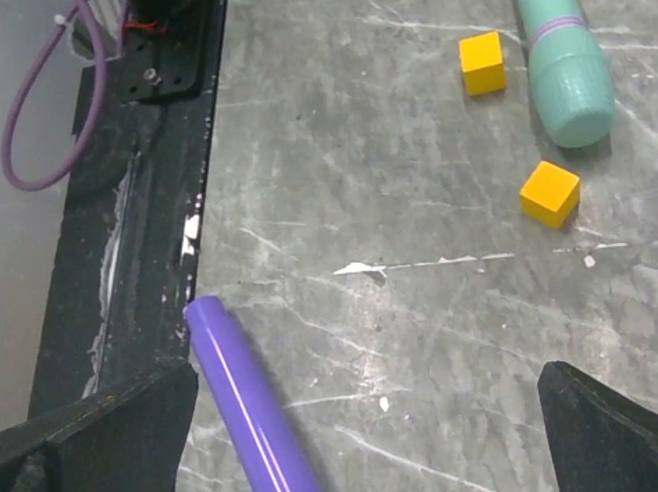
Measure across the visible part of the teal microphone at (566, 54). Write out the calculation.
Physical size ≈ 4.0 cm
Opposite edges: (529, 61), (601, 49)
Size in pixels = √((601 − 529)² + (61 − 49)²) = 73 px
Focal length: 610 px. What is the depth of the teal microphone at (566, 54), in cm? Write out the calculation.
Depth = focal length × physical size ÷ size in pixels = 610 × 4.0 ÷ 73 = 33.4 cm
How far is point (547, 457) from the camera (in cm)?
31.8
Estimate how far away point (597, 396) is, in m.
0.116
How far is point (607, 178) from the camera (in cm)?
35.5
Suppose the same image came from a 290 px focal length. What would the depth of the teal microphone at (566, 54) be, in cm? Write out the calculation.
Depth = focal length × physical size ÷ size in pixels = 290 × 4.0 ÷ 73 = 15.9 cm
